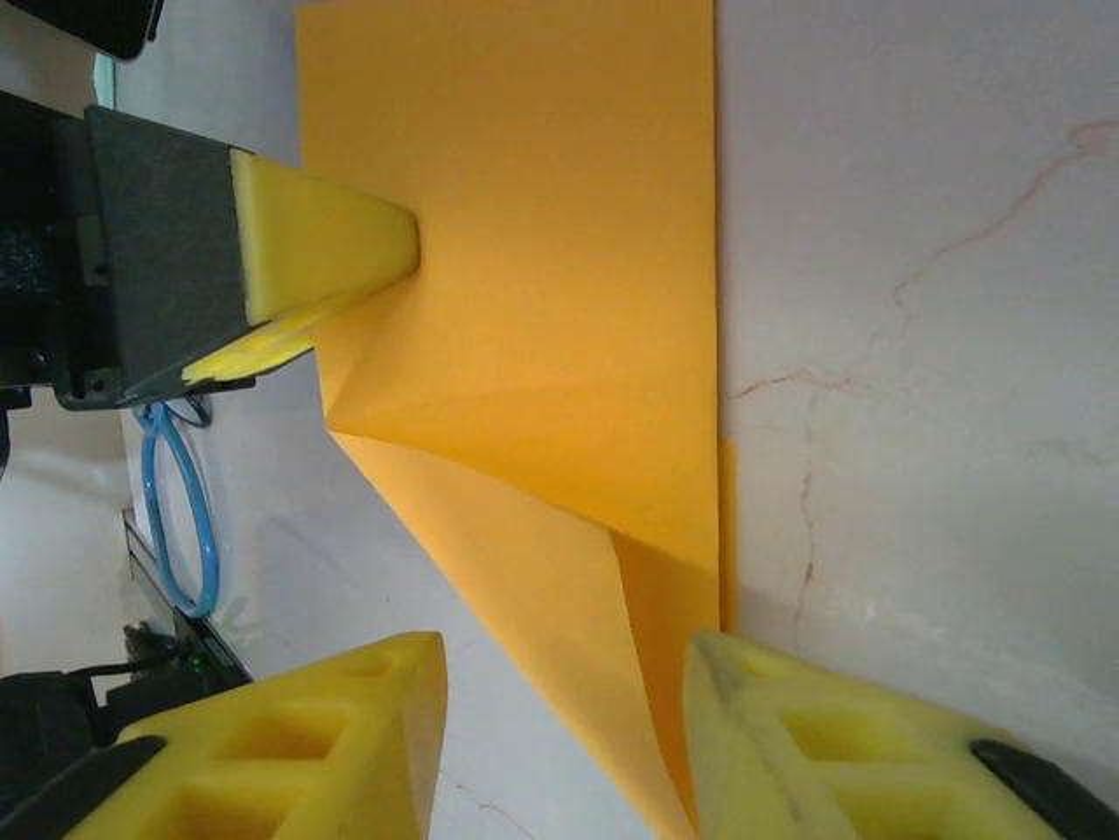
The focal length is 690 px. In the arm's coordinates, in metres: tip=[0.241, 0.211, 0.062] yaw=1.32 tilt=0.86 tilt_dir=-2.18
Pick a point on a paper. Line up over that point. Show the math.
Paper: at (518, 394)
Where the gripper would land: (772, 563)
Offset right in the image: about -0.059 m
Offset up in the image: about 0.026 m
Image right, in the arm's axes = (cos(yaw), sin(yaw)) = (cos(1.32), sin(1.32)) = (0.248, 0.969)
Image up, in the arm's axes = (-sin(yaw), cos(yaw)) = (-0.969, 0.248)
Move = offset right * image right + offset up * image up = -0.059 * (0.248, 0.969) + 0.026 * (-0.969, 0.248) = (-0.040, -0.051) m
Target = tip + move = (0.241, 0.211) + (-0.040, -0.051) = (0.201, 0.160) m
Distance to move = sqrt((-0.040)^2 + (-0.051)^2) = 0.065 m
Already lined up (within 0.02 m)? 0.065 >= 0.02, so no
